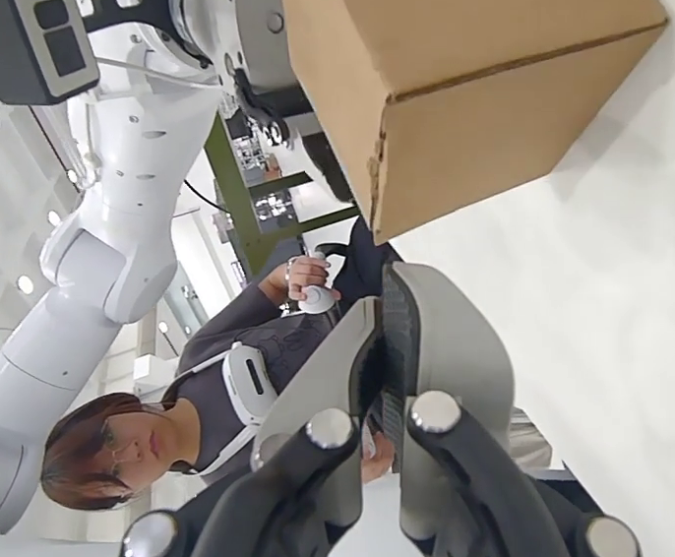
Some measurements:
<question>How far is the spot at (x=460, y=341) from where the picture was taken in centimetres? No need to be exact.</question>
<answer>9</answer>
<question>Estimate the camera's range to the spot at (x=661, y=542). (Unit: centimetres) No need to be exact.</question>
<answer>20</answer>
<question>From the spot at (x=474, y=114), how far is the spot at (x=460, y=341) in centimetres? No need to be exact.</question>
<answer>6</answer>
